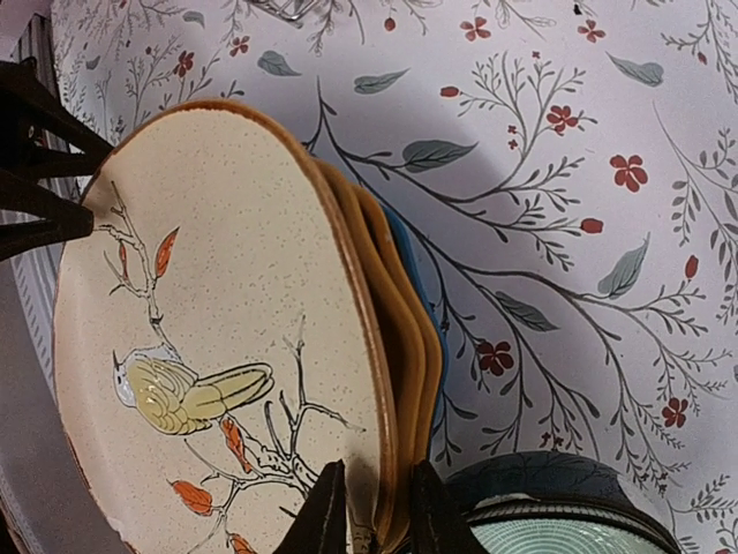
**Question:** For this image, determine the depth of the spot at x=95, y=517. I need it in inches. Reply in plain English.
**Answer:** Along the camera's viewing axis, the spot at x=95, y=517 is 9.9 inches out.

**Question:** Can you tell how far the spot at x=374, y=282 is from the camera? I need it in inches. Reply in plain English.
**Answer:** The camera is separated from the spot at x=374, y=282 by 3.8 inches.

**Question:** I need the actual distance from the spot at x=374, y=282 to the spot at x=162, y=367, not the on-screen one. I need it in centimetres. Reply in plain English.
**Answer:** The distance from the spot at x=374, y=282 to the spot at x=162, y=367 is 10.2 centimetres.

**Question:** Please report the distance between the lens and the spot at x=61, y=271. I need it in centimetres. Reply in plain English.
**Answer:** In this image, the depth of the spot at x=61, y=271 is roughly 16.4 centimetres.

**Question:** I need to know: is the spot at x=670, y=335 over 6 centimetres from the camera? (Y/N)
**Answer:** Y

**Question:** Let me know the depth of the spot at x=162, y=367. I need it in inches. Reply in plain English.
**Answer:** In camera coordinates, the spot at x=162, y=367 has a depth of 5.6 inches.

